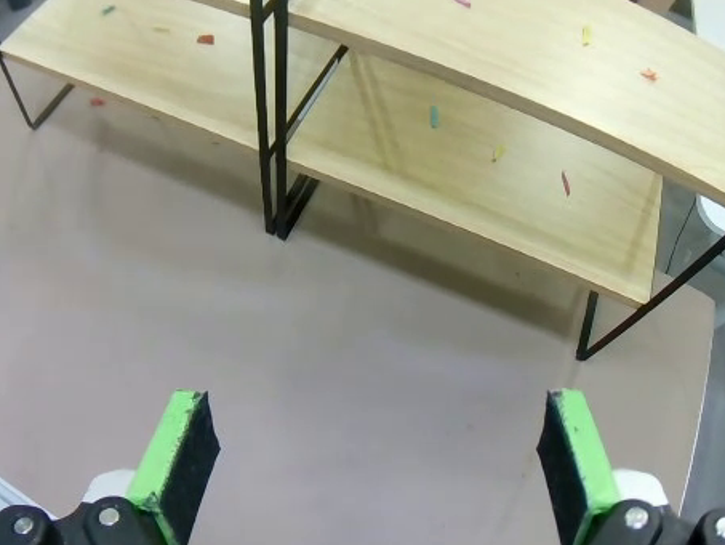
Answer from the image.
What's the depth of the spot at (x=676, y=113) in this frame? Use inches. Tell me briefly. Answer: Roughly 15.7 inches.
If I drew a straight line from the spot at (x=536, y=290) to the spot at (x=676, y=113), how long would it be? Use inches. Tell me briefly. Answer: They're about 13.5 inches apart.
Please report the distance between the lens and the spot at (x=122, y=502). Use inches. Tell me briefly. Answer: The camera is 3.6 inches from the spot at (x=122, y=502).
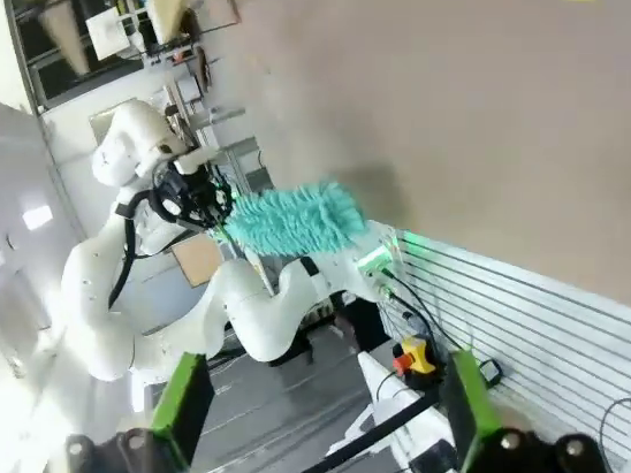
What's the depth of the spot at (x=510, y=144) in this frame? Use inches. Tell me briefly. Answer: Roughly 13.0 inches.
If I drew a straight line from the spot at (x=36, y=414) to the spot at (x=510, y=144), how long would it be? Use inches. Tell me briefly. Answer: They're about 124.0 inches apart.
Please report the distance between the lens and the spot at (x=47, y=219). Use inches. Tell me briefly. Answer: The camera is 174.7 inches from the spot at (x=47, y=219).
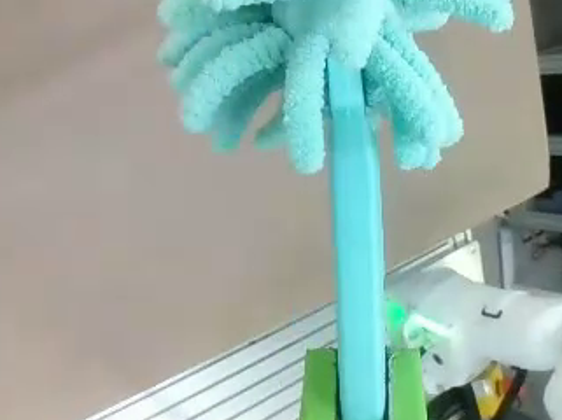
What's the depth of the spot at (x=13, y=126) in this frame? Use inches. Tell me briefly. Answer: Roughly 21.0 inches.
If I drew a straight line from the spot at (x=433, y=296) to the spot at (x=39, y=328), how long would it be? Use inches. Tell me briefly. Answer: They're about 24.5 inches apart.
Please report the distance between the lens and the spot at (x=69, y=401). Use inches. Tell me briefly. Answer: The camera is 23.0 inches from the spot at (x=69, y=401).
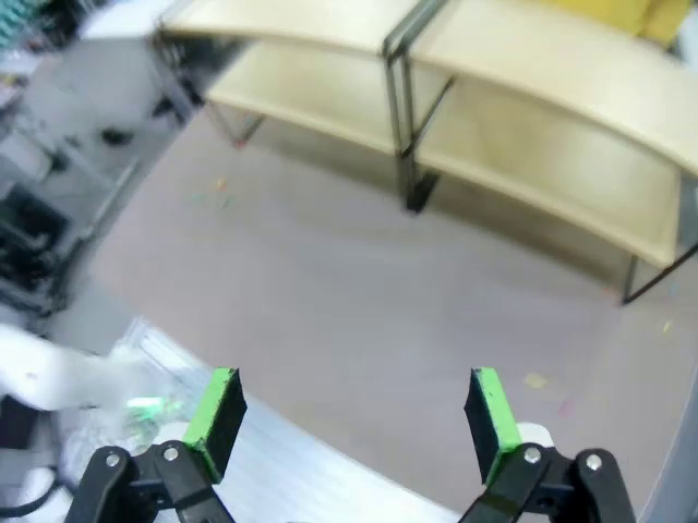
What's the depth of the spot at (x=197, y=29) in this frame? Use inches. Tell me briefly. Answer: Roughly 18.6 inches.
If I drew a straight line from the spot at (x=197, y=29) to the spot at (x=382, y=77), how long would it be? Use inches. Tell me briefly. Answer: They're about 12.1 inches apart.
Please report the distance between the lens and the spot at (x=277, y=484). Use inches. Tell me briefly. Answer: The camera is 26.9 inches from the spot at (x=277, y=484).
